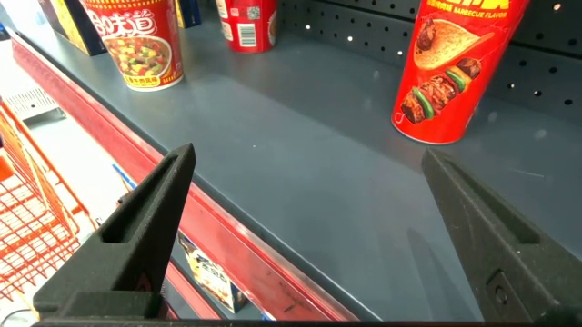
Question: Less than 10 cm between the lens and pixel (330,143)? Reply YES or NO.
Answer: NO.

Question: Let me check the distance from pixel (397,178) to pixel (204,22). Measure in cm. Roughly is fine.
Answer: 38 cm.

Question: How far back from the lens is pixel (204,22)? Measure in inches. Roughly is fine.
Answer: 17 in.

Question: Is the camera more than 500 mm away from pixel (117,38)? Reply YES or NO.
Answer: NO.

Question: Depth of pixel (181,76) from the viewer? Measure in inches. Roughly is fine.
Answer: 13 in.

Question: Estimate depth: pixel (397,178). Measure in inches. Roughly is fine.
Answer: 9 in.

